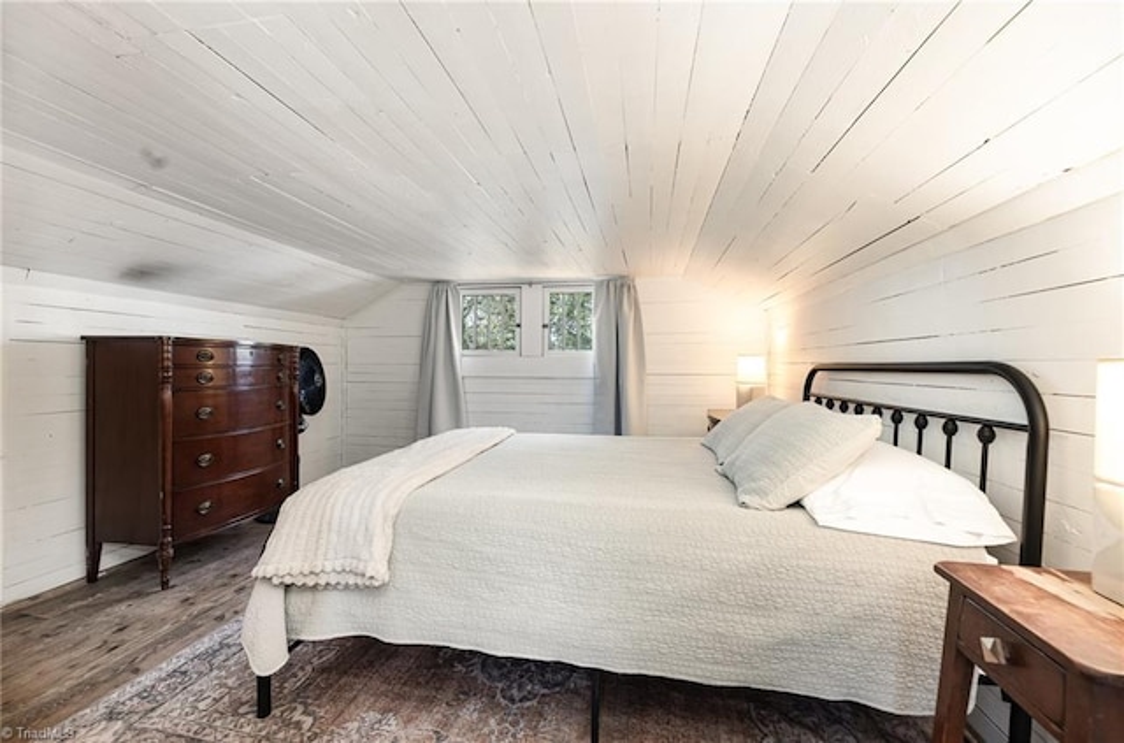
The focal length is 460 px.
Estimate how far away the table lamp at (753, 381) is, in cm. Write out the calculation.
Opposite edges: (744, 355), (744, 404)
Real span ~ 37.7 cm
Span in the image = 404 - 355 = 49 px
Depth = focal length * real span / span in the image = 460 * 37.7 / 49 = 353.9 cm
